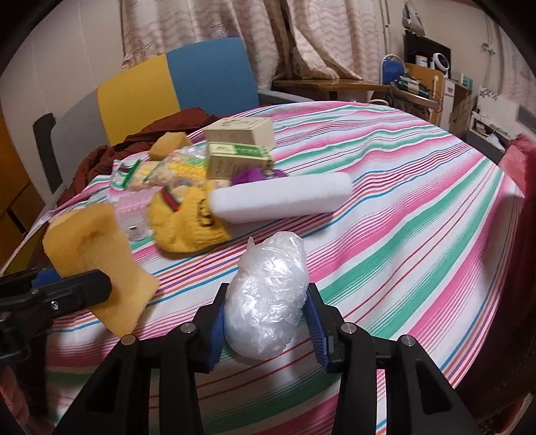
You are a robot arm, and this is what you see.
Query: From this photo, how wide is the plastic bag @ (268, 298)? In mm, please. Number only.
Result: 39
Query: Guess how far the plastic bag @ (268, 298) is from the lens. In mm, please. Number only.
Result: 93
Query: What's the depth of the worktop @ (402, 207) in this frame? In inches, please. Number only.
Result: 6.6
